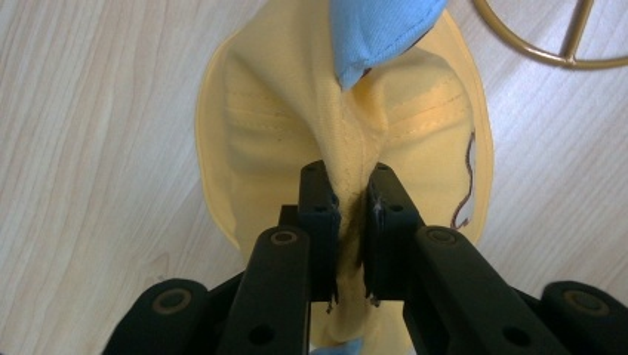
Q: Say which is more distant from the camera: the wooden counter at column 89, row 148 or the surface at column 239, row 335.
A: The wooden counter at column 89, row 148
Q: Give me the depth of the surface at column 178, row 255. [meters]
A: ~0.238 m
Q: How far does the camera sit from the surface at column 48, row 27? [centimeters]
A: ~21.2 cm
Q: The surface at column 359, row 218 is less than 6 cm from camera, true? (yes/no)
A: No
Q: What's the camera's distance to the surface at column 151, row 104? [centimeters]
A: ~21.6 cm
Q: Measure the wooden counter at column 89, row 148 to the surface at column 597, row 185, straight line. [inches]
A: ~13.3 in
